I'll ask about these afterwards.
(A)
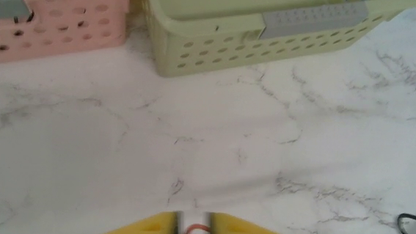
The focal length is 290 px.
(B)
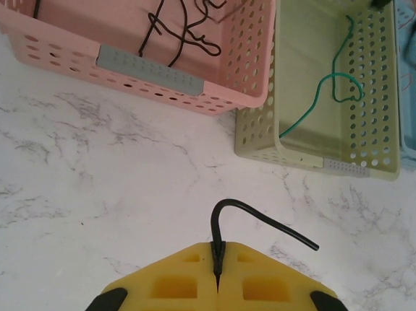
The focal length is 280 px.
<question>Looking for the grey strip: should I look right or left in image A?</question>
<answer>right</answer>
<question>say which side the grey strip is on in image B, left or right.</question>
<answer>left</answer>
